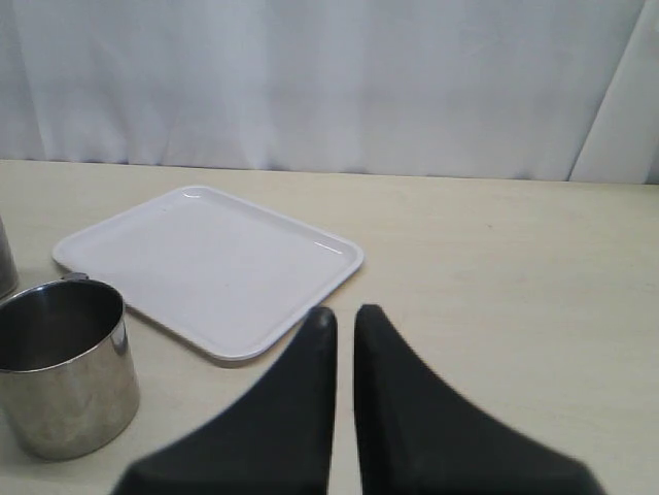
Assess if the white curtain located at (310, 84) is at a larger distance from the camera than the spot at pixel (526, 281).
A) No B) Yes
B) Yes

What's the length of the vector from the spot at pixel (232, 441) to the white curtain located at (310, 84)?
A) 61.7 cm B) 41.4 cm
A) 61.7 cm

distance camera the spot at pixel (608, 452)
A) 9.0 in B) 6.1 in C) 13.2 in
C) 13.2 in

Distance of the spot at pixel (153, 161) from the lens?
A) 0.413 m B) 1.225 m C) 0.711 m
C) 0.711 m

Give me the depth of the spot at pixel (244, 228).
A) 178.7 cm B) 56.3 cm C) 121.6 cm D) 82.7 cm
B) 56.3 cm

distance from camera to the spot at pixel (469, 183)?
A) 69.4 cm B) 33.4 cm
A) 69.4 cm

